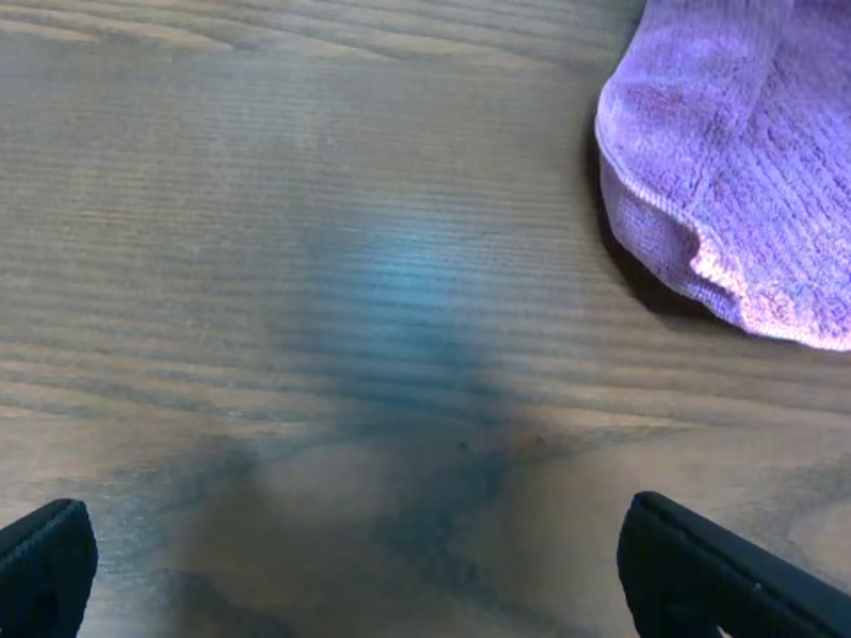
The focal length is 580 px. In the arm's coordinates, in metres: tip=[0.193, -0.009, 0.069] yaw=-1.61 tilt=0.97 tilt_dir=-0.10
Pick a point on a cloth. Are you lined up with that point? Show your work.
Cloth: pixel (754, 117)
Going straight down, the gripper lands at: (316, 572)
Offset right in the picture ≈ 0.197 m
Offset up in the picture ≈ 0.198 m
Picture right, in the arm's axes = (cos(yaw), sin(yaw)) = (cos(-1.61), sin(-1.61)) = (-0.039, -0.999)
Picture up, in the arm's axes = (-sin(yaw), cos(yaw)) = (0.999, -0.039)
Move = offset right * picture right + offset up * picture up = 0.197 * (-0.039, -0.999) + 0.198 * (0.999, -0.039) = (0.190, -0.205) m
Target = tip + move = (0.193, -0.009) + (0.190, -0.205) = (0.383, -0.214) m
Distance to move = sqrt(0.190^2 + (-0.205)^2) = 0.280 m
Lined up (within 0.02 m)? 0.280 >= 0.02, so no
